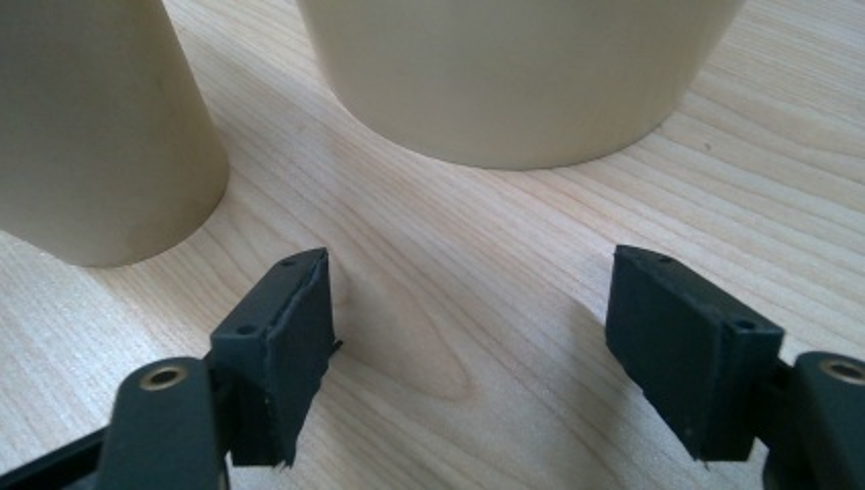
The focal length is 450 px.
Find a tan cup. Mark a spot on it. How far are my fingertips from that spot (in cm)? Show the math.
Where the fingertips would meet: at (466, 270), depth ≈ 11.2 cm
Tan cup: at (502, 84), depth ≈ 10.6 cm
Ahead = object depth - fingertip depth = 10.6 - 11.2 = -0.6 cm
Right of the fingertips ≈ 0.8 cm
Down from the fingertips ≈ -4.5 cm
Straight-line distance = √(ahead² + right² + down²) = √((-0.6)² + 0.8² + (-4.5)²) = 4.6 cm
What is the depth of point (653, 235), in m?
0.121
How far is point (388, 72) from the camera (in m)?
0.116
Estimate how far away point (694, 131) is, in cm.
14.0
